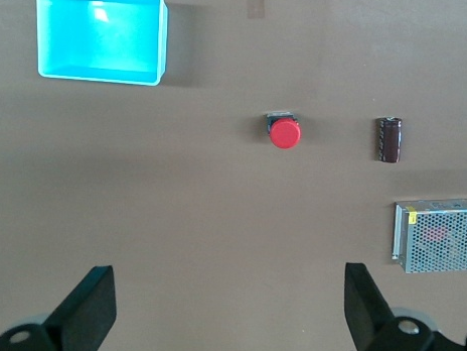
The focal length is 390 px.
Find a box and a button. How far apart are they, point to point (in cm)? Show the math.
Box: at (101, 33), depth ≈ 52.6 cm
Button: at (283, 132), depth ≈ 49.0 cm
Difference across the image ≈ 27.8 cm
Depth difference = 52.6 − 49.0 = 3.6 cm
Straight-line distance = √(difference across the image² + depth difference²) = √(27.8² + 3.6²) = 28.0 cm
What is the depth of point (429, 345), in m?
0.098
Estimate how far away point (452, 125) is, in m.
0.574
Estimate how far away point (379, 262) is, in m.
0.614
